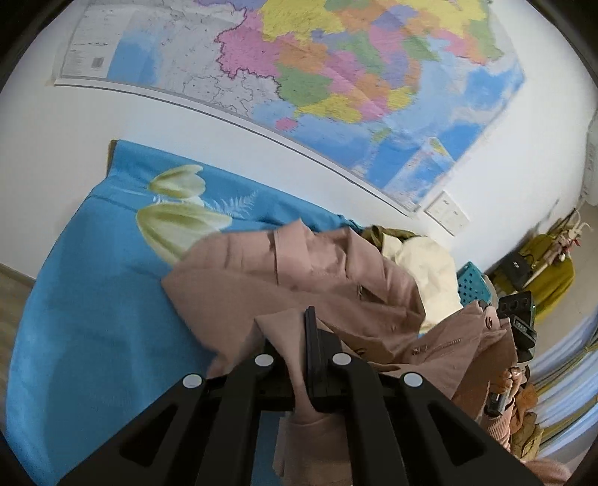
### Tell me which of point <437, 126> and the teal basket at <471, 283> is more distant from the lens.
the teal basket at <471, 283>

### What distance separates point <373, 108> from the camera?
14 inches

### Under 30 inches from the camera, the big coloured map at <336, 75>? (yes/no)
yes

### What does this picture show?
A black gripper is over a dusty-pink garment on a blue surface, with a colourful map on the white wall behind and other items off to the right.

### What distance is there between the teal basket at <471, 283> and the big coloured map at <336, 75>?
40 inches

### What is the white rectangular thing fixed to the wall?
It is a wall electrical socket.

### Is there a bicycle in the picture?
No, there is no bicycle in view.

